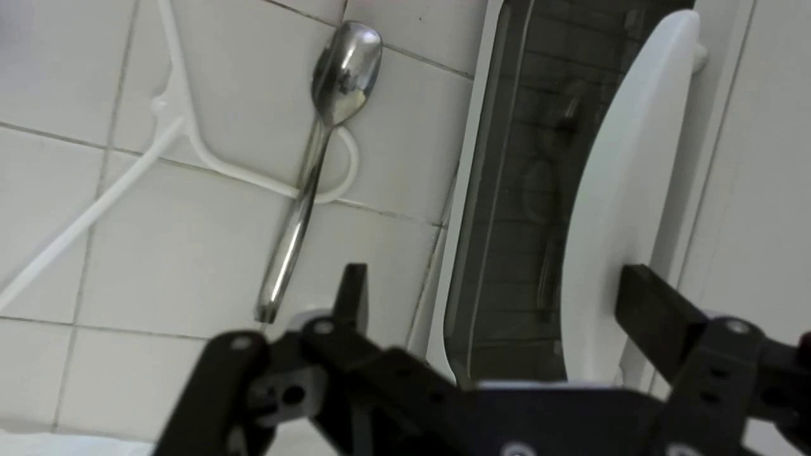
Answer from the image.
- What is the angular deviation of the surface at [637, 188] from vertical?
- roughly 80 degrees
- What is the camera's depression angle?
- roughly 66 degrees
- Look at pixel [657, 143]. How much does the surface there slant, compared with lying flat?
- roughly 10 degrees
